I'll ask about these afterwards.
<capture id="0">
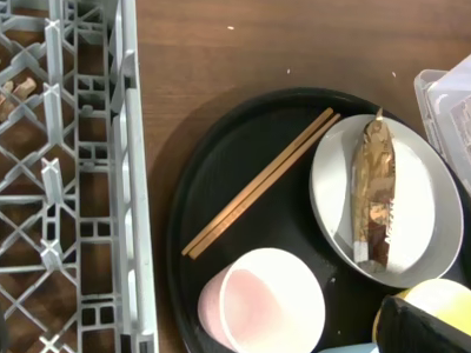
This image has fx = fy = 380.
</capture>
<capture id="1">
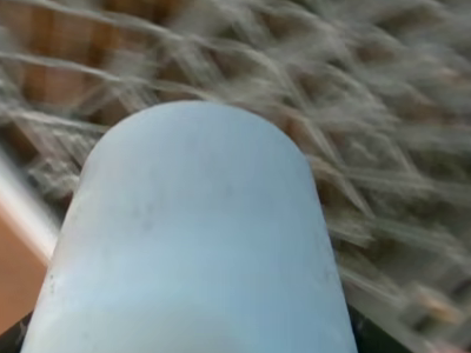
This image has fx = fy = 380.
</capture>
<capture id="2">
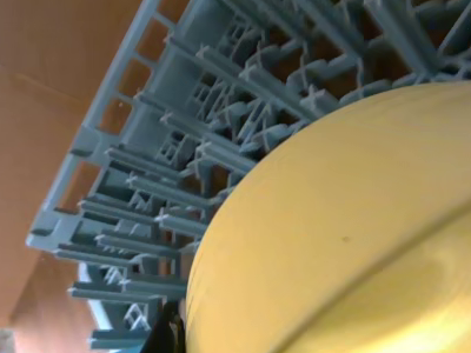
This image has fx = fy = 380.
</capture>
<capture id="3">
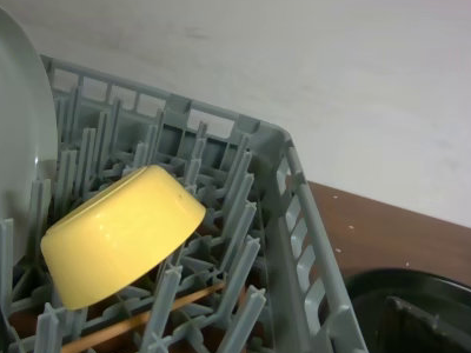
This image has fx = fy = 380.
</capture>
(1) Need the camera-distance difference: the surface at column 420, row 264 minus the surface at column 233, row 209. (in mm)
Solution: ~154 mm.
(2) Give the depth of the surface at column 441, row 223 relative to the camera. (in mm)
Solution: ~688 mm.
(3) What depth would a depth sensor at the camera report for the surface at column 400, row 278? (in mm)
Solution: ~457 mm.
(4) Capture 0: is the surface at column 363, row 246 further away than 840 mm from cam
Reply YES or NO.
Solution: NO.
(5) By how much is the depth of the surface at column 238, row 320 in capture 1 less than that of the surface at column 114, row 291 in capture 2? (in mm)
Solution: 271 mm.
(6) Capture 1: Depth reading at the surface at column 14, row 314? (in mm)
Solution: ~265 mm.
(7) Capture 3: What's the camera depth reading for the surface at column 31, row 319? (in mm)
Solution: ~253 mm.
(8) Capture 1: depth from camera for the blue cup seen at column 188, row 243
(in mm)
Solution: ~68 mm.
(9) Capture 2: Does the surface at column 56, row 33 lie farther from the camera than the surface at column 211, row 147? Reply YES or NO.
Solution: YES.
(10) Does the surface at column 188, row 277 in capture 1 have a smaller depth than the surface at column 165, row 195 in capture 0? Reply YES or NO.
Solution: YES.
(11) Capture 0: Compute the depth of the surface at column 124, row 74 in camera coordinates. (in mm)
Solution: ~276 mm.
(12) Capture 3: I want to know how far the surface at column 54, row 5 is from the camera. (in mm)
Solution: ~526 mm.
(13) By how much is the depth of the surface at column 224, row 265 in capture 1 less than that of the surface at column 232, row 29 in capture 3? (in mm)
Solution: 484 mm.
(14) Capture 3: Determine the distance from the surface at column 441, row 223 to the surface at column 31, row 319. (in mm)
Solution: ~660 mm.
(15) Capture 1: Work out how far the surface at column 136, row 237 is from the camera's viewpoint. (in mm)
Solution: ~69 mm.
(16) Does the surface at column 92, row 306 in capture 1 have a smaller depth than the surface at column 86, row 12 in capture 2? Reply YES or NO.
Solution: YES.
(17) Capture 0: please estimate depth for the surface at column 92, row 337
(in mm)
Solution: ~277 mm.
